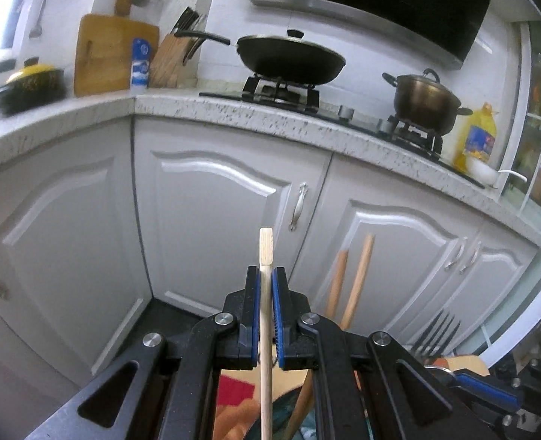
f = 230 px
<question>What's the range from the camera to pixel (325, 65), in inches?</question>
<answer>About 19.9 inches from the camera.</answer>
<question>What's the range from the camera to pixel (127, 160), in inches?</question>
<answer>About 18.5 inches from the camera.</answer>
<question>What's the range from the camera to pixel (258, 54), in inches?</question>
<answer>About 19.3 inches from the camera.</answer>
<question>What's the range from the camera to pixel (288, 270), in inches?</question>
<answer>About 22.6 inches from the camera.</answer>
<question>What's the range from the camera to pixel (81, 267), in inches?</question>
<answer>About 15.1 inches from the camera.</answer>
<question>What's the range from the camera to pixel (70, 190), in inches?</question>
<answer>About 12.3 inches from the camera.</answer>
